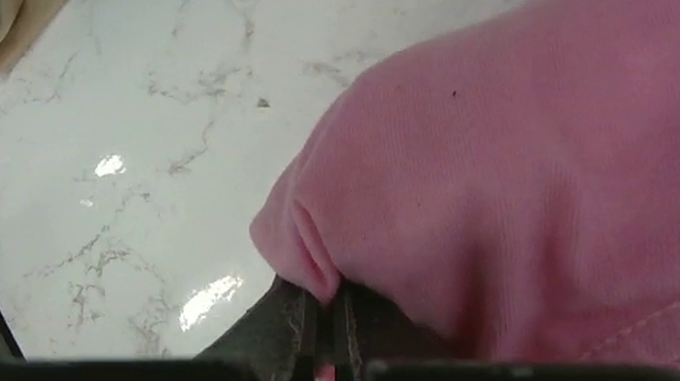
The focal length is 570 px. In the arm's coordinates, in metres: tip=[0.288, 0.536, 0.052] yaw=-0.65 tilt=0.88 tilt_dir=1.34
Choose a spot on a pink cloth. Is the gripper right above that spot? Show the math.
Pink cloth: at (564, 181)
Spot straight below the gripper: (375, 225)
Offset right in the image ≈ 0.058 m
Offset up in the image ≈ 0.021 m
Image right, in the arm's axes = (cos(yaw), sin(yaw)) = (cos(-0.65), sin(-0.65)) = (0.796, -0.605)
Image up, in the arm's axes = (-sin(yaw), cos(yaw)) = (0.605, 0.796)
Move = offset right × image right + offset up × image up = 0.058 × (0.796, -0.605) + 0.021 × (0.605, 0.796) = (0.059, -0.018) m
New position = tip + move = (0.288, 0.536) + (0.059, -0.018) = (0.347, 0.518) m
Distance to move = √(0.059² + (-0.018)²) = 0.062 m
Lined up (within 0.02 m)? 0.062 ≥ 0.02, so no
